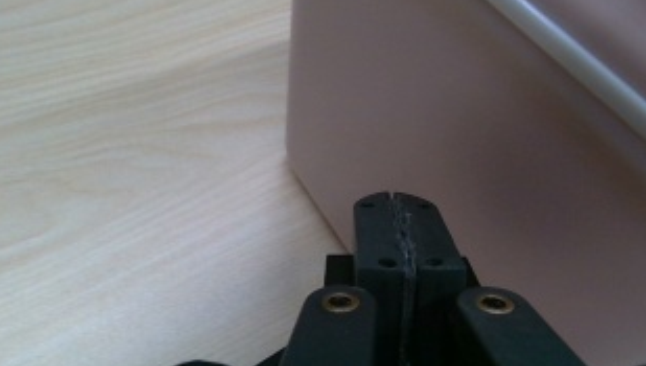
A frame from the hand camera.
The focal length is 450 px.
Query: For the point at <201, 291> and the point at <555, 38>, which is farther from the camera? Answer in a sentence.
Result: That would be the point at <201, 291>.
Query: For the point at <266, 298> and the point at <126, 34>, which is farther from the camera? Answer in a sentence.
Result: That would be the point at <126, 34>.
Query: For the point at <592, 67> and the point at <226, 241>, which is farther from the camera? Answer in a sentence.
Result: That would be the point at <226, 241>.
